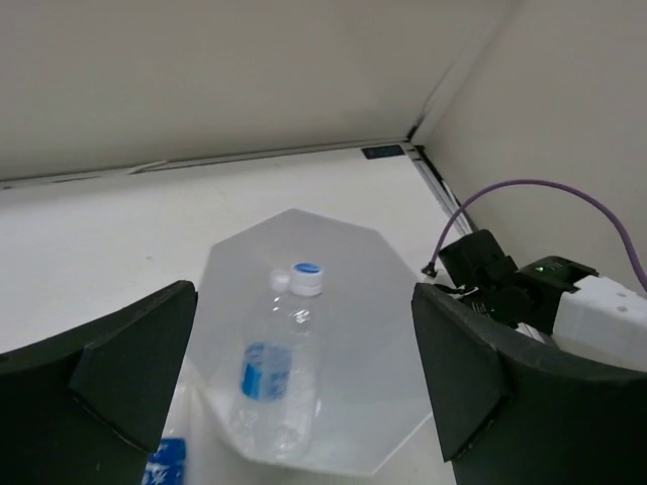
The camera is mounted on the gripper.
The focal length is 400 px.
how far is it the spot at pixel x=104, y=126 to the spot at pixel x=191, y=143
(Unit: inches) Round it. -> 6 inches
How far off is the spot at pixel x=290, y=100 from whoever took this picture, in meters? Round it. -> 0.71 meters
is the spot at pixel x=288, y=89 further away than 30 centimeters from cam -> yes
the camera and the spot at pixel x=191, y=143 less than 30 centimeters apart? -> no
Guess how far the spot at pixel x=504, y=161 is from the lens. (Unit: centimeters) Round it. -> 81 centimeters
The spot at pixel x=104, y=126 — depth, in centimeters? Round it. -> 60 centimeters
